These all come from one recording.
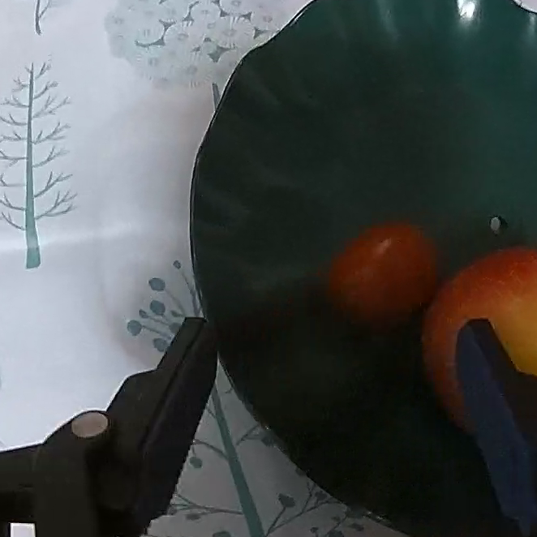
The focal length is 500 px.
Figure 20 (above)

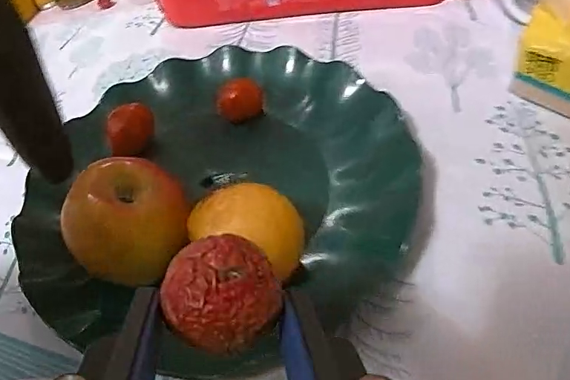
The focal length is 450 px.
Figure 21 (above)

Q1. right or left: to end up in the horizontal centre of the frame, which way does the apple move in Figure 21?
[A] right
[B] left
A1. [A]

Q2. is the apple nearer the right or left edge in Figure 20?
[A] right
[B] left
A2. [A]

